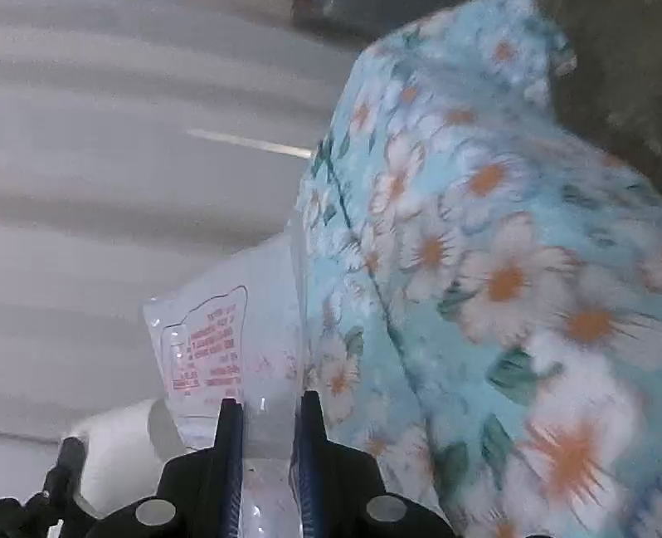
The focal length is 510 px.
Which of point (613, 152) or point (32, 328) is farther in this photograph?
point (32, 328)

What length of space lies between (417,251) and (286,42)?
92.9cm

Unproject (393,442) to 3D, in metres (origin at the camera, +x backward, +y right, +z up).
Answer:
(-0.268, 0.036, -0.094)

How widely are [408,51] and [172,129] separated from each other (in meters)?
0.795

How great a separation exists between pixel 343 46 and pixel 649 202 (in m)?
0.970

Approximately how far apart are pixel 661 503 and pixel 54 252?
1321mm

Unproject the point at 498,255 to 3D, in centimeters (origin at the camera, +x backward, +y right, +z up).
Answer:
(-22.8, 7.7, 0.7)

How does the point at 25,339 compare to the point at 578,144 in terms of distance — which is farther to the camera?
the point at 25,339

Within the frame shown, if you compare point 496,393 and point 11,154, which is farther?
point 11,154

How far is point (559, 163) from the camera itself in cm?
27.4

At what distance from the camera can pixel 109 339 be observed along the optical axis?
131.1 centimetres

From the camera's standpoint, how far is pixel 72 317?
49.26 inches

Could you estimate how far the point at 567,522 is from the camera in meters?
0.154

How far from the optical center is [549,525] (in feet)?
0.530

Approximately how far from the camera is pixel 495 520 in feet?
0.621

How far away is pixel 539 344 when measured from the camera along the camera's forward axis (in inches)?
7.57

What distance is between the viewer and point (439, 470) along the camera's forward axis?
0.235 meters
